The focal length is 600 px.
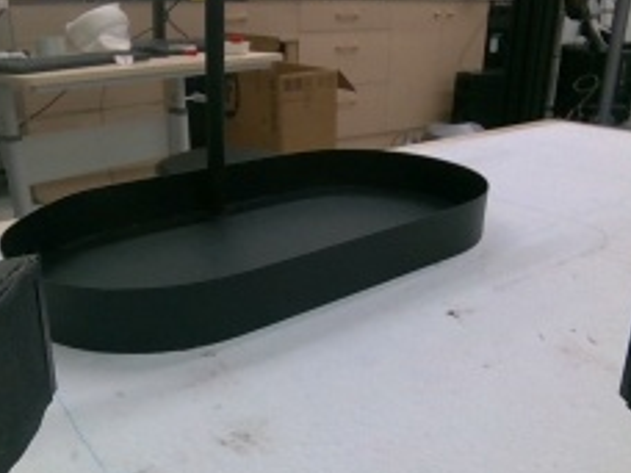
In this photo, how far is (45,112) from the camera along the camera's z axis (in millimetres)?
1753

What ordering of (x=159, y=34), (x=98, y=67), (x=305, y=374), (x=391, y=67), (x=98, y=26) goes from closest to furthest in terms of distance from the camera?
(x=305, y=374) < (x=98, y=67) < (x=98, y=26) < (x=159, y=34) < (x=391, y=67)

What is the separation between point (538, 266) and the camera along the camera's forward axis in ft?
1.107

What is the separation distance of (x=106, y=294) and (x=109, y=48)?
1.622m

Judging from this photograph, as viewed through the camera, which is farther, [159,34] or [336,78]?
[336,78]

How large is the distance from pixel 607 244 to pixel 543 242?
37 mm

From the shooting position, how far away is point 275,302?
268 millimetres

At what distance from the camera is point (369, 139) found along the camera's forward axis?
323.0 cm

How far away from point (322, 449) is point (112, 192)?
23.1 cm

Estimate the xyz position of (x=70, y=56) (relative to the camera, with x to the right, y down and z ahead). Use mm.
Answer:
(-626, -459, 1500)

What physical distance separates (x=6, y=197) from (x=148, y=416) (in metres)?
2.665

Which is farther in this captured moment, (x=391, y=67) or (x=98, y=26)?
(x=391, y=67)

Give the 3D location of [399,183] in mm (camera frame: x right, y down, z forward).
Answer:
(63, -40, 464)

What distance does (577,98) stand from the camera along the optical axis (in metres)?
3.629

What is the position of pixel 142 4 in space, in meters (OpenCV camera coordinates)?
(-0.562, -0.751, 1.921)

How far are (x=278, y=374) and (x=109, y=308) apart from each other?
0.073 metres

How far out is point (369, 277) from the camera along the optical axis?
305 mm

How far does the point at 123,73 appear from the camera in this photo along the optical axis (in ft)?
4.647

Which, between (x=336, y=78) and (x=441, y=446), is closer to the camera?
(x=441, y=446)

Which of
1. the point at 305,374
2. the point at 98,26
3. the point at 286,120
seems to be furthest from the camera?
the point at 286,120

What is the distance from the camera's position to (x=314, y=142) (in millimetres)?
2483

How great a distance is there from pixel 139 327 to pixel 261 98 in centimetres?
221.1

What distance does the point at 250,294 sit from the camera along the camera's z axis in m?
0.256
